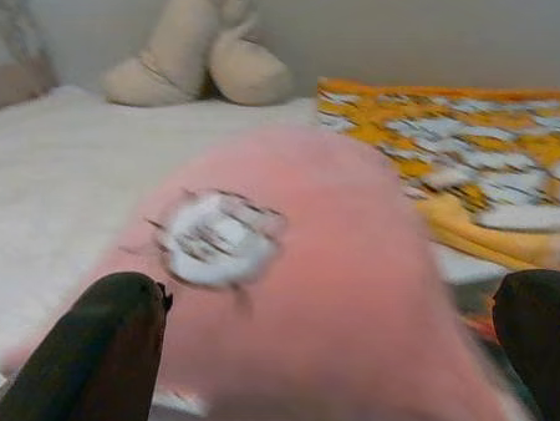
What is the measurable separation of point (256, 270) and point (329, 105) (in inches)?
36.22

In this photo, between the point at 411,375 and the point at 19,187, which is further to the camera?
the point at 19,187

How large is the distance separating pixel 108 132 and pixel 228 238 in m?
0.757

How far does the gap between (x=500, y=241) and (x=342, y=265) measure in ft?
0.956

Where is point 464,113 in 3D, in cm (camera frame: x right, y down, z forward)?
(39.3, -20.3, 107.4)

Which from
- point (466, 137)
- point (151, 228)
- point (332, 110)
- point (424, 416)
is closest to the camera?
point (424, 416)

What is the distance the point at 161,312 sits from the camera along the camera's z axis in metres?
0.100

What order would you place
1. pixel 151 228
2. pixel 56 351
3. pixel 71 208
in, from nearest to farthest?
pixel 56 351
pixel 151 228
pixel 71 208

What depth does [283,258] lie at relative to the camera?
0.273m

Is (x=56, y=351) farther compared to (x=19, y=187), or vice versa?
(x=19, y=187)

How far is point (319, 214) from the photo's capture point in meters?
0.304

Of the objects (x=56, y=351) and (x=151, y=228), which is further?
(x=151, y=228)

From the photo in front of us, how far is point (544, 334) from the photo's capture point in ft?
0.274

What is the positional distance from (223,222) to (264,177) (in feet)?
0.186

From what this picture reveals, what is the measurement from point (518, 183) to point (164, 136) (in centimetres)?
59.8

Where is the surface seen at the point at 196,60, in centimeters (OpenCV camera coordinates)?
(-19.6, -34.8, 121.2)

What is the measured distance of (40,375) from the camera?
0.064 metres

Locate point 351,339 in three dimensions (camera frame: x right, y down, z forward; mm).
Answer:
(36, 65, 251)

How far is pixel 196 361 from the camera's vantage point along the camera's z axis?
0.782 feet

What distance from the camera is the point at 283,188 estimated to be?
1.060 ft

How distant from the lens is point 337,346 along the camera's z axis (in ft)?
0.815

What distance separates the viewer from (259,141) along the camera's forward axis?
15.74 inches

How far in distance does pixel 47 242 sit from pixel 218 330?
14.84 inches
